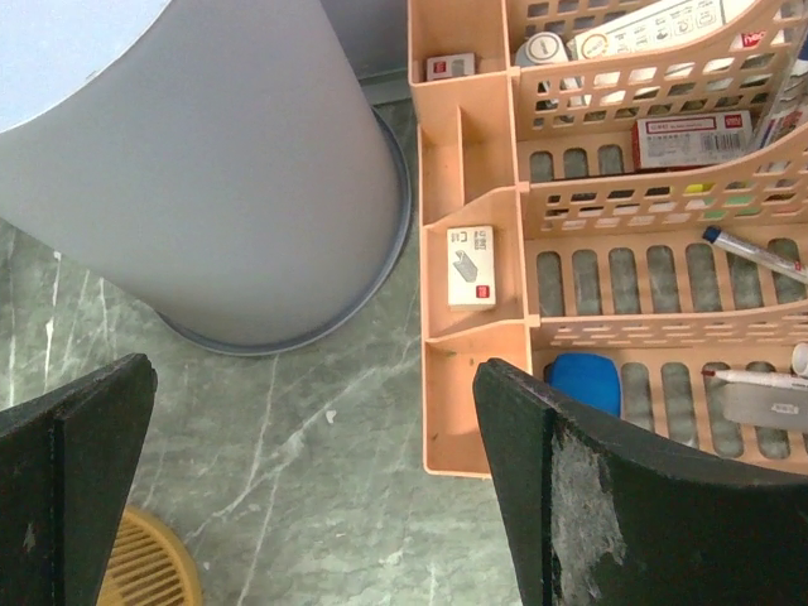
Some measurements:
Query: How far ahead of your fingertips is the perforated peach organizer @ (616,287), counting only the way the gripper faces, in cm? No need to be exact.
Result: 17 centimetres
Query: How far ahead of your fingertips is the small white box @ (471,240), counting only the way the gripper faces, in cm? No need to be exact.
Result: 18 centimetres
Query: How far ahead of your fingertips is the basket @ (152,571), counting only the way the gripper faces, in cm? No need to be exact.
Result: 2 centimetres
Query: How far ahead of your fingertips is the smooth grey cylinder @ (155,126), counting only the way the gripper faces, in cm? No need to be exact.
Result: 10 centimetres
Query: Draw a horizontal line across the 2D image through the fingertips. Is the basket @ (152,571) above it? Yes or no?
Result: No
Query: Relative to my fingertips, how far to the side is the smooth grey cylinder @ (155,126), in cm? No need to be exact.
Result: Left 6 centimetres
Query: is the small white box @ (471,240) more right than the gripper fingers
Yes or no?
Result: Yes
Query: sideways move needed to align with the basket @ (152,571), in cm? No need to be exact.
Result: Left 12 centimetres
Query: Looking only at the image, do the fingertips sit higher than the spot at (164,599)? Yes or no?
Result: Yes
